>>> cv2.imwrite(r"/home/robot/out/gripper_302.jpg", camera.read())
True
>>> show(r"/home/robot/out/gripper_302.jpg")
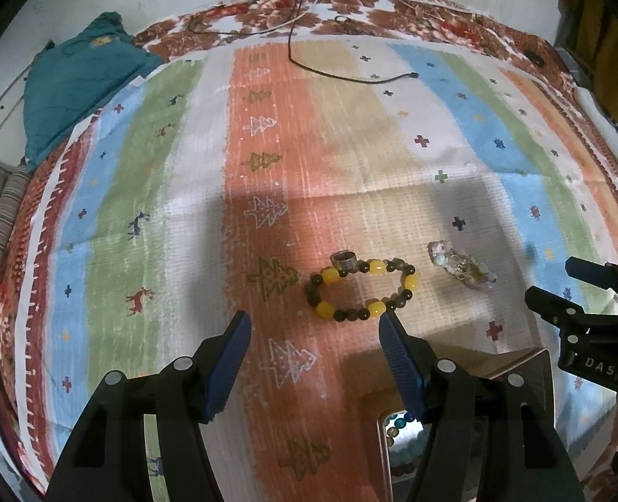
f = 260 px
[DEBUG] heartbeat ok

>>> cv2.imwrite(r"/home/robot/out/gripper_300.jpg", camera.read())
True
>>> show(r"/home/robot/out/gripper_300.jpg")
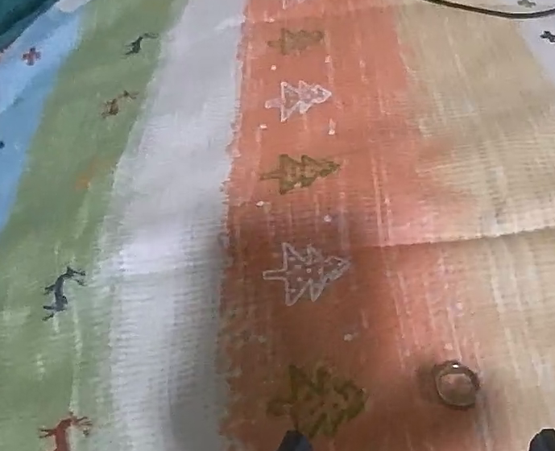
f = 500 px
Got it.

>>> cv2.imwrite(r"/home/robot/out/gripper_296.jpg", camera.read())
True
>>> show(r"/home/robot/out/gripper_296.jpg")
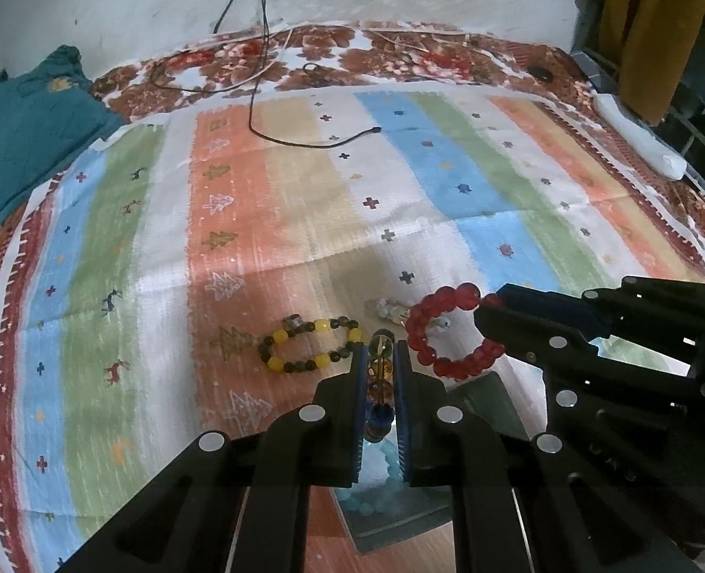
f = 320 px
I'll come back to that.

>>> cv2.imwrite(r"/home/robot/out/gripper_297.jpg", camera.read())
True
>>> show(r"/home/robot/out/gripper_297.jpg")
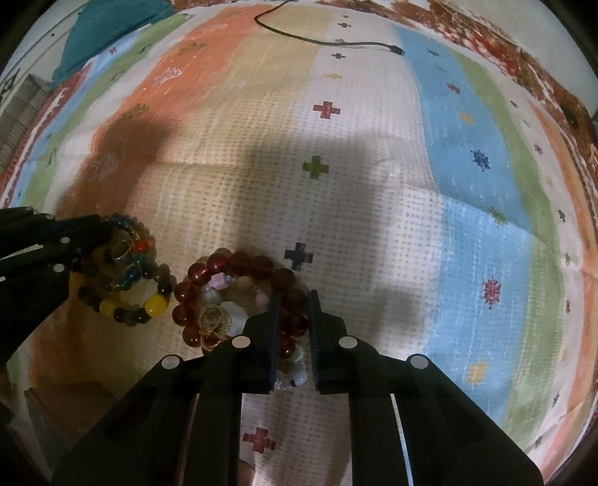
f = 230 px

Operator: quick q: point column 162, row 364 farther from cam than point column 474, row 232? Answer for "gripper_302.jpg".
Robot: No
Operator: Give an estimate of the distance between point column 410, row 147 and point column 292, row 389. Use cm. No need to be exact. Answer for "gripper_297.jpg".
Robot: About 18 cm
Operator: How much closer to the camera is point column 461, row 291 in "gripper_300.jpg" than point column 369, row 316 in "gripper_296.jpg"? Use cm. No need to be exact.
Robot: 10 cm
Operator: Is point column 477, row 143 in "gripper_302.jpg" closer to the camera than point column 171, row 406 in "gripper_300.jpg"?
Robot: No
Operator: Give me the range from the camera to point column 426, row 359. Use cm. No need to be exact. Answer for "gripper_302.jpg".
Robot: About 8 cm
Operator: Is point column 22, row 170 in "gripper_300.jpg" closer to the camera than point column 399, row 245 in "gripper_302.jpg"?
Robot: No
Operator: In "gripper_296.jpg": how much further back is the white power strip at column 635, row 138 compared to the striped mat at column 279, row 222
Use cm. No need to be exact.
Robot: About 25 cm
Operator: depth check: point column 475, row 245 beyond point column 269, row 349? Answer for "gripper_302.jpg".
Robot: Yes
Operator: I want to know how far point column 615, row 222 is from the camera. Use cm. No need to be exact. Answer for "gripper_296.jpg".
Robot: About 44 cm
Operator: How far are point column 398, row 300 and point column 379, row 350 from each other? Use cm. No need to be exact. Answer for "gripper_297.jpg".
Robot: About 3 cm
